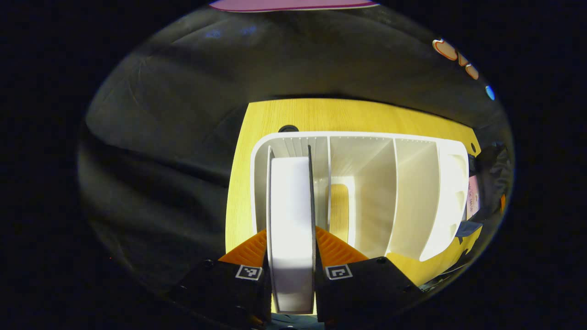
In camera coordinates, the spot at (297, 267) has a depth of 3.6 in.
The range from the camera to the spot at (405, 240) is 7.5 in.
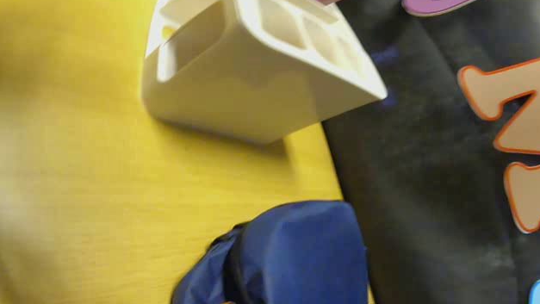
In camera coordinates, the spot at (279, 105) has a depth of 11.9 in.
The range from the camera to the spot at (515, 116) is 14.2 in.
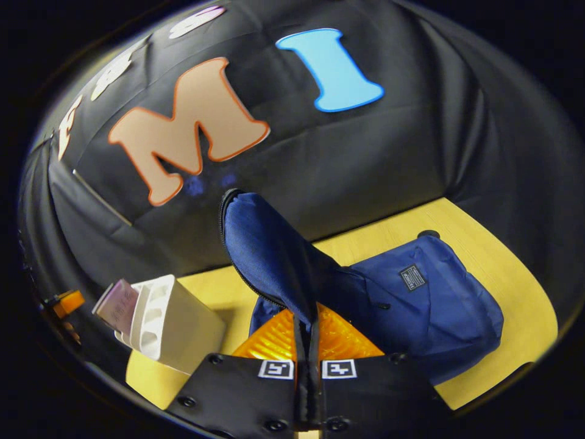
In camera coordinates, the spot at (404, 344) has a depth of 6.9 in.
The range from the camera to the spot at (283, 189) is 18.3 in.
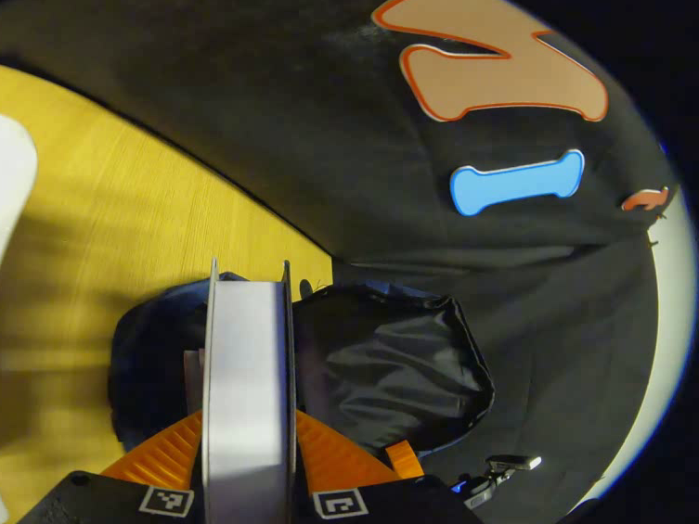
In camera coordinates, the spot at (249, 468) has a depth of 3.2 in.
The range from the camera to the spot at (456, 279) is 36.8 in.
